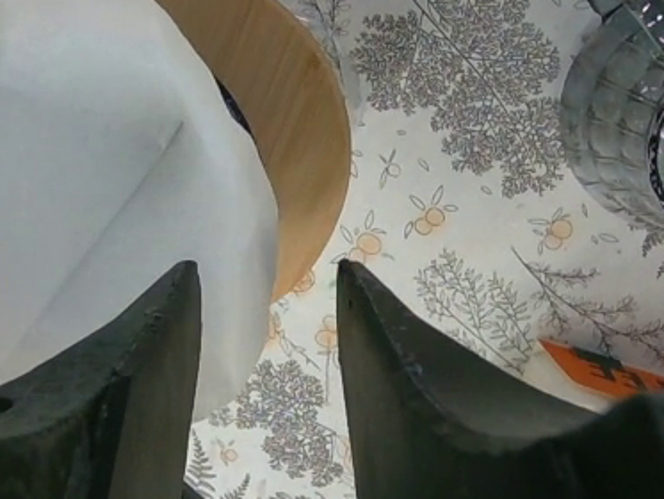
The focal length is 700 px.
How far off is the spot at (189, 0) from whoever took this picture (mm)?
about 198 millimetres

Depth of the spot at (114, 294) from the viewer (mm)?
about 186 millimetres

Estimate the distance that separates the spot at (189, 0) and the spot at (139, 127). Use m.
about 0.060 metres

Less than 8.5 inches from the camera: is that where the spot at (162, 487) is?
yep

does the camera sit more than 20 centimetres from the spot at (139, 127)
nope

